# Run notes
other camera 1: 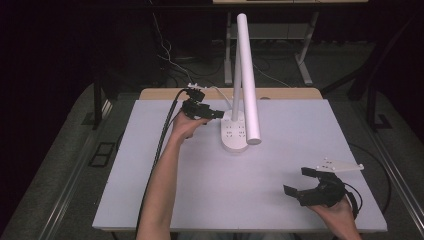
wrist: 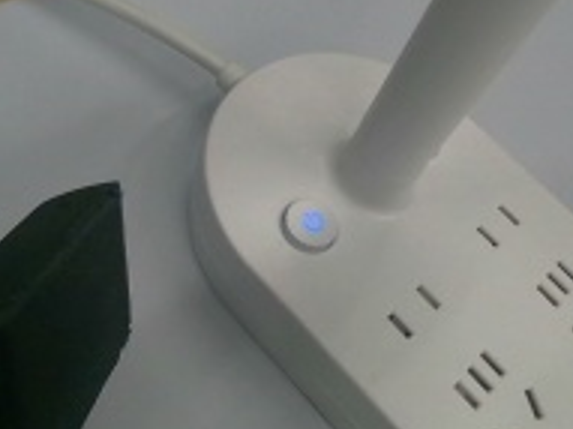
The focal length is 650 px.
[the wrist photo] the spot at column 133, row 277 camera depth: 19.2 cm
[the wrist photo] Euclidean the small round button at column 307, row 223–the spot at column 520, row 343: 6.8 cm
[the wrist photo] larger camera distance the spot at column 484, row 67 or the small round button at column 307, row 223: the small round button at column 307, row 223
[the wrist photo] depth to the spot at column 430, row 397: 16.6 cm
